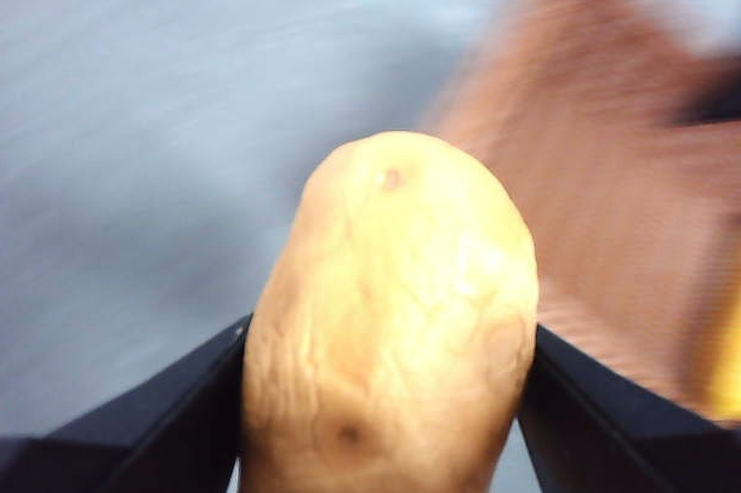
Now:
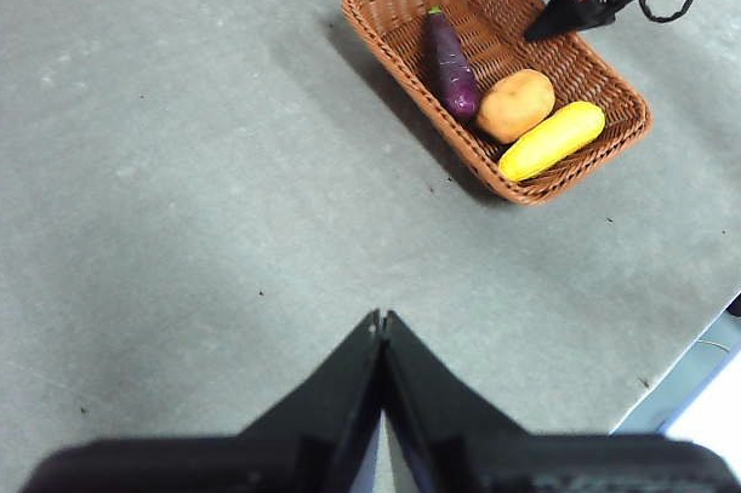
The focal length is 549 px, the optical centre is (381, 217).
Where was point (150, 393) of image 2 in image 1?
out of view
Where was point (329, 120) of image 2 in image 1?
hidden
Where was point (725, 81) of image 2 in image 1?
out of view
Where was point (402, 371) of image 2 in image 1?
on the gripper
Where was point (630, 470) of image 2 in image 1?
on the gripper
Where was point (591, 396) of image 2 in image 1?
out of view
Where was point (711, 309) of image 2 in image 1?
out of view
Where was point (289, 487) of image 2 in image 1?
on the gripper
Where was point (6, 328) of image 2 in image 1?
out of view
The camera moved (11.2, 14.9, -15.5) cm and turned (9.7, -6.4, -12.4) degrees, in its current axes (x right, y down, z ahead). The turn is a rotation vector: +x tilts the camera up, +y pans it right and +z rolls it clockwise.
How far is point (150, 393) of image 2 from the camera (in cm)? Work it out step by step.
In image 1: out of view, so can't triangulate
Depth by eye ≈ 39.9 cm
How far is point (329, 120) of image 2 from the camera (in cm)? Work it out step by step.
In image 1: hidden, so can't triangulate
Depth by eye ≈ 56.4 cm
